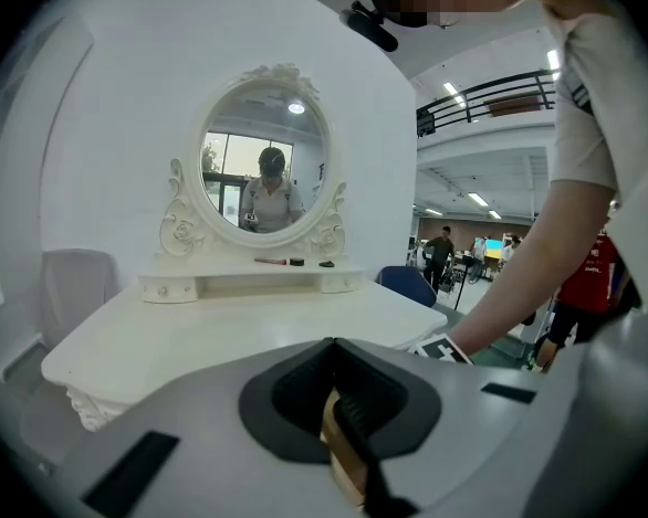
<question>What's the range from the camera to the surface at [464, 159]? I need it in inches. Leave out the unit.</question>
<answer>78.0</answer>
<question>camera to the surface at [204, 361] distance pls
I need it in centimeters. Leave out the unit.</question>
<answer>25.3</answer>
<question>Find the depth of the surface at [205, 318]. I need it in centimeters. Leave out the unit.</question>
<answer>37.7</answer>
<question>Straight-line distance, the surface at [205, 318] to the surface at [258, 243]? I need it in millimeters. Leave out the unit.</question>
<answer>281</answer>
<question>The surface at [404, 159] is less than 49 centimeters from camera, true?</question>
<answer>no</answer>
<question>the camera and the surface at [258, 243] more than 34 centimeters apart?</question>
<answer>yes</answer>
